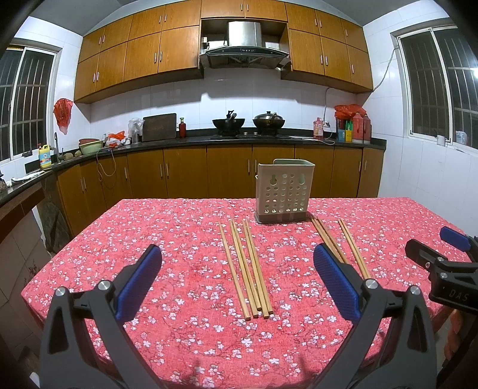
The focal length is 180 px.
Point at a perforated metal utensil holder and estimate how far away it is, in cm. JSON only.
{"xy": [283, 184], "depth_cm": 39.1}
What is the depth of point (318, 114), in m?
1.893
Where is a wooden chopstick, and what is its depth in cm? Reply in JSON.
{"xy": [254, 251], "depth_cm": 31.7}
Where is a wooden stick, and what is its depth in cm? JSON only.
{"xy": [246, 314], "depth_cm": 19.3}
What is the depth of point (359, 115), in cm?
156.5
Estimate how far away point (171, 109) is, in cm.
178.6
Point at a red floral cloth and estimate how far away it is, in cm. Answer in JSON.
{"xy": [190, 330], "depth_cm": 17.0}
